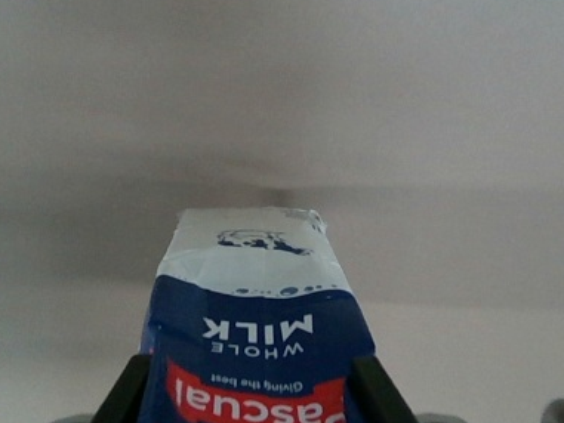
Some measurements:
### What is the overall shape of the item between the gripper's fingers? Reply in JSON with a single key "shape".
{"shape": "rectangular box"}

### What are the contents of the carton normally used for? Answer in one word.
Drinking

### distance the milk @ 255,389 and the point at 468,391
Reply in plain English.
The Euclidean distance from the milk @ 255,389 to the point at 468,391 measures 32.5 cm.

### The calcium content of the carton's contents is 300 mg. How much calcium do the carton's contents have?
The carton's contents have 300 mg of calcium.

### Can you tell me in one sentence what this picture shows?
A blue, white and red carton of whole milk appears upside down between the dark fingers of a gripper, against a plain pale background.

